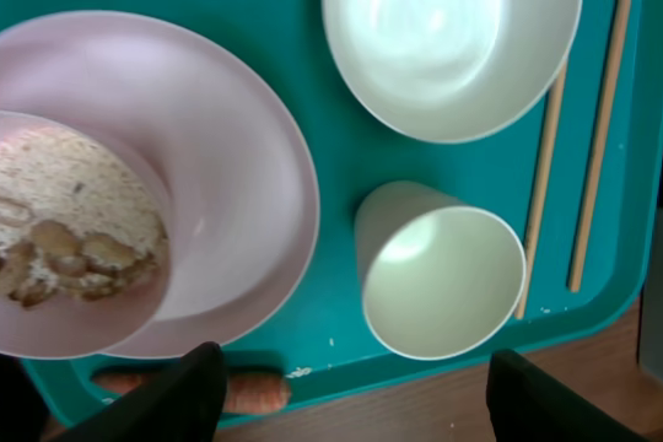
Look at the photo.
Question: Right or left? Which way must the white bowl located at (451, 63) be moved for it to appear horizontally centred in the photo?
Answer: left

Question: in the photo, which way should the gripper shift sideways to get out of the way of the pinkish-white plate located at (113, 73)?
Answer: right

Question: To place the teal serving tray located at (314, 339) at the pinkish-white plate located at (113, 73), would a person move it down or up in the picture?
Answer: up

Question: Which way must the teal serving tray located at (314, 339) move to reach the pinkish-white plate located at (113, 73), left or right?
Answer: left

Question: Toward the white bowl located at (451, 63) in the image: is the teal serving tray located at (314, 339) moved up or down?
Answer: up

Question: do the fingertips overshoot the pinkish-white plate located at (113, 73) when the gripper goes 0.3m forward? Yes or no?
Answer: yes

